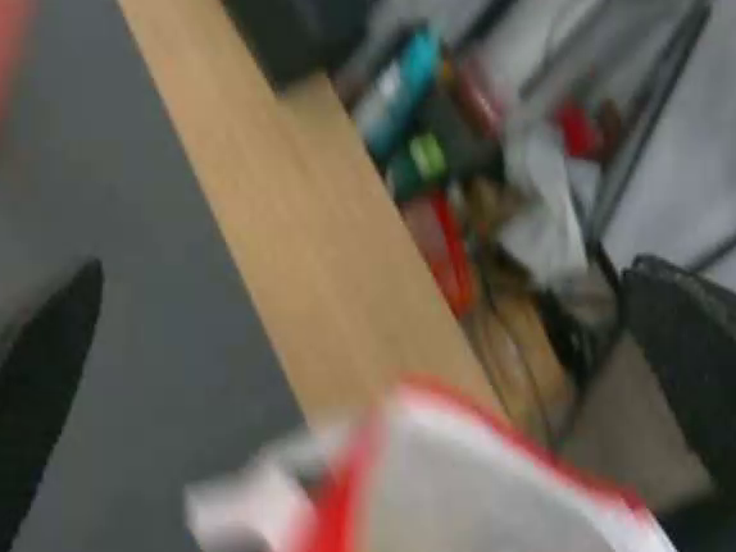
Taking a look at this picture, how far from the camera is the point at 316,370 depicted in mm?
594

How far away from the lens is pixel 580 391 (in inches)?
83.53

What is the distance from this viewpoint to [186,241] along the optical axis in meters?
0.553

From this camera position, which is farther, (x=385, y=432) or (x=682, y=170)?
(x=682, y=170)

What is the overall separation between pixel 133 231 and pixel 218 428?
148 mm

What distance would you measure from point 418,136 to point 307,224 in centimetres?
54.2

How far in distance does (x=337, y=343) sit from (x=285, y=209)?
119 millimetres

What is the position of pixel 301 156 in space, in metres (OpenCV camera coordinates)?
(-0.075, -0.100, 0.692)

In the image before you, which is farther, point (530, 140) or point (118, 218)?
point (530, 140)

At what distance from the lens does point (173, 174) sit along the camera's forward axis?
570 mm

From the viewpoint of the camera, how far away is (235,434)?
0.515 m

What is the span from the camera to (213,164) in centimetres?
60.7

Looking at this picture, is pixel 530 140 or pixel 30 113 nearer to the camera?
pixel 30 113

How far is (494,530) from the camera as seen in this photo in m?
0.326

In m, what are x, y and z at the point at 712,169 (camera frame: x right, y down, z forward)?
(1.427, -0.334, 2.726)

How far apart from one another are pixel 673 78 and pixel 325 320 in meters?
2.085

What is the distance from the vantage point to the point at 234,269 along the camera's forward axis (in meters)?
0.574

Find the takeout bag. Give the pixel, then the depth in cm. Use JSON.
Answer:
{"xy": [475, 505], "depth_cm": 31.2}
